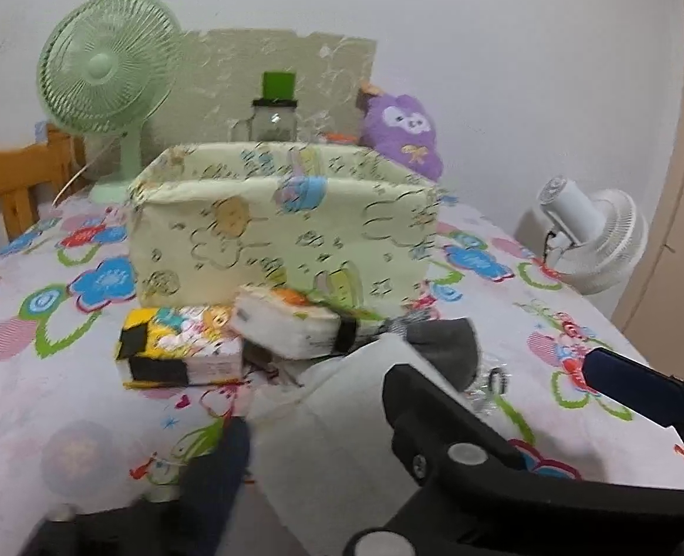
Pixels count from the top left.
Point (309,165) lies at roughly 33.9 centimeters from the camera.
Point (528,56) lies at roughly 64.4 centimeters from the camera.
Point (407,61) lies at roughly 62.4 centimeters from the camera.
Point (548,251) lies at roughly 72.7 centimeters from the camera.
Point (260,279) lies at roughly 22.0 centimeters from the camera.
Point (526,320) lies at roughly 28.5 centimeters from the camera.
